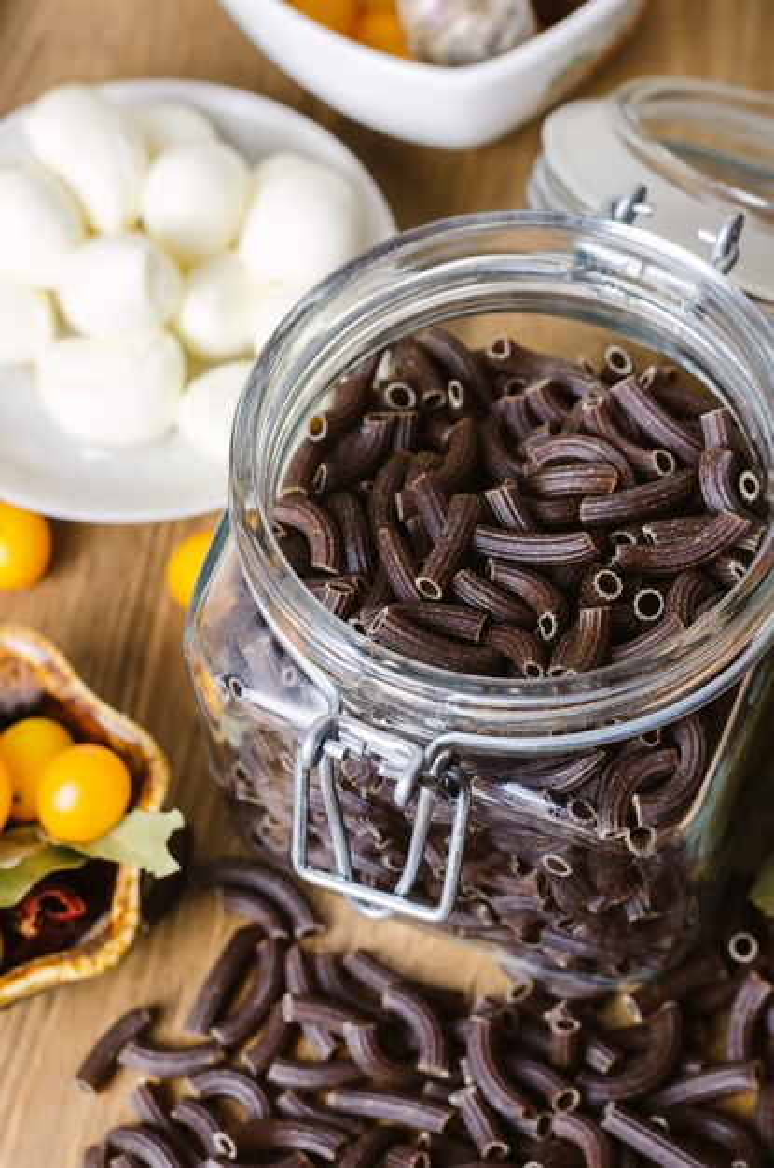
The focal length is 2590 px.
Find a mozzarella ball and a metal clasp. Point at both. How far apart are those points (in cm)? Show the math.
Mozzarella ball: at (90, 152), depth ~ 63.0 cm
Metal clasp: at (409, 788), depth ~ 49.1 cm
Offset in the image plane ~ 16.3 cm
Depth offset = 63.0 - 49.1 = 13.9 cm
Total distance = sqrt(offset in the image plane**2 + depth offset**2) = sqrt(16.3**2 + 13.9**2) = 21.4 cm
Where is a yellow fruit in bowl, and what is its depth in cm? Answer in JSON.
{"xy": [82, 793], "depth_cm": 56.8}
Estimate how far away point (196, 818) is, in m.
0.611
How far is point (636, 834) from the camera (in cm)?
51.8
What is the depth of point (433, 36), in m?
0.640
